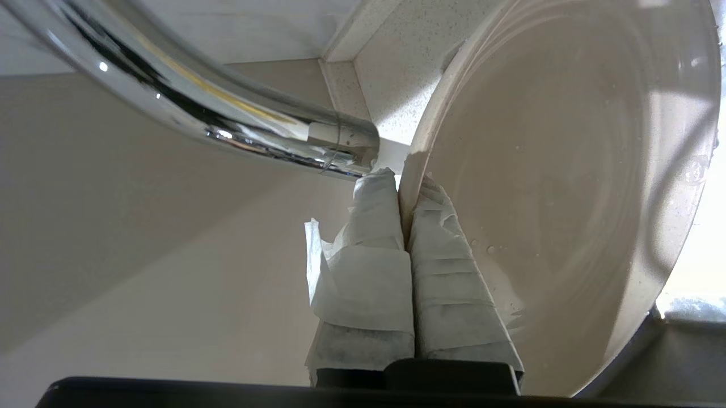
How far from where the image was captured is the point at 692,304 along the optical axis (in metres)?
0.409
